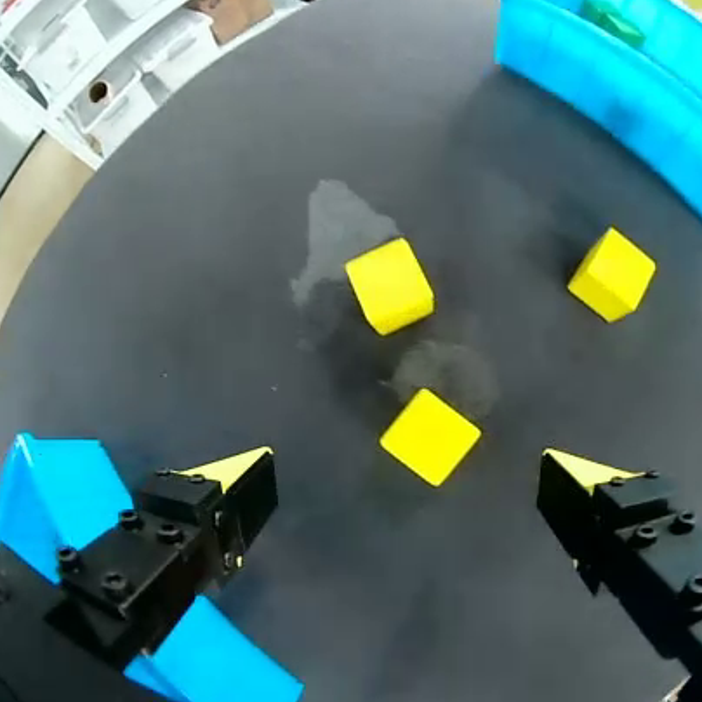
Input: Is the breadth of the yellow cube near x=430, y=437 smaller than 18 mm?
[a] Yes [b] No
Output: b
